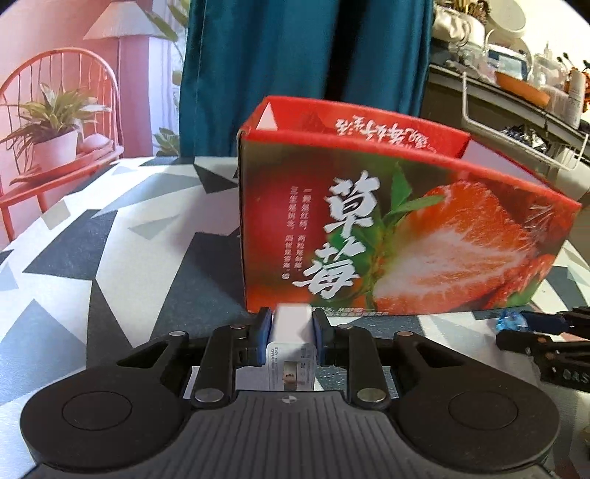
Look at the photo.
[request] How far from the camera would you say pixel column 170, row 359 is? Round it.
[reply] Estimated at 7 cm.
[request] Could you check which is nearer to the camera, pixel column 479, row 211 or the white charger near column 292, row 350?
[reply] The nearer one is the white charger near column 292, row 350.
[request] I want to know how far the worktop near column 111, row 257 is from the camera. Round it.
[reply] The camera is 23 cm from the worktop near column 111, row 257.
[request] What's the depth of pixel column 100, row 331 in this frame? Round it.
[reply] 16 cm or so.
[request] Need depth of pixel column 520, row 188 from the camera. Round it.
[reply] Depth: 14 cm.
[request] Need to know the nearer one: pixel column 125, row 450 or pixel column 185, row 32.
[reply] The closer one is pixel column 125, row 450.
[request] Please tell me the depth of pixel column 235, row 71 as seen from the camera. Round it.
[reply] Depth: 38 cm.
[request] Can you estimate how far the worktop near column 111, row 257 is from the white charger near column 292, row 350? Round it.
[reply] Roughly 21 cm in a straight line.
